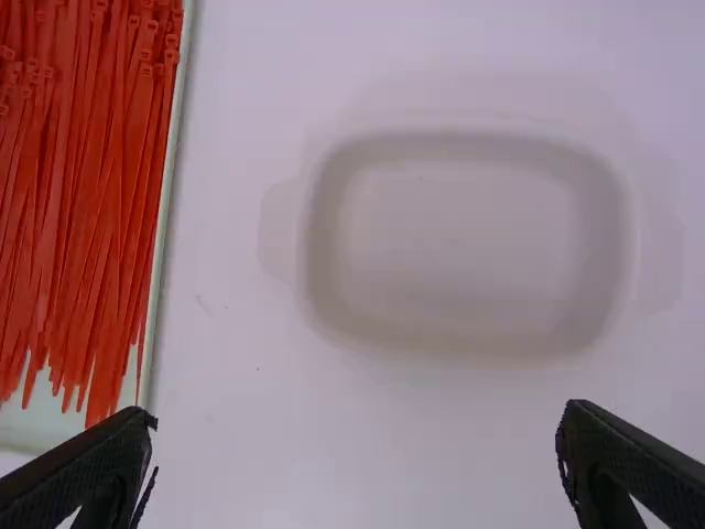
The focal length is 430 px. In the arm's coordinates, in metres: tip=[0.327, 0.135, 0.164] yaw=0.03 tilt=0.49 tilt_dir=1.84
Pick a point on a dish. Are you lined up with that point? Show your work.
Dish: at (469, 244)
Where the gripper would land: (394, 327)
Error right in the image: about 0.050 m
Error up in the image: about 0.055 m
Image right, in the arm's axes = (cos(yaw), sin(yaw)) = (cos(0.03), sin(0.03)) = (1.000, 0.030)
Image up, in the arm's axes = (-sin(yaw), cos(yaw)) = (-0.030, 1.000)
Move = error right * image right + error up * image up = 0.050 * (1.000, 0.030) + 0.055 * (-0.030, 1.000) = (0.048, 0.057) m
Goal = tip + move = (0.327, 0.135) + (0.048, 0.057) = (0.375, 0.192) m
Length of the move = sqrt(0.048^2 + 0.057^2) = 0.075 m
Lined up (within 0.02 m)? 0.075 >= 0.02, so no
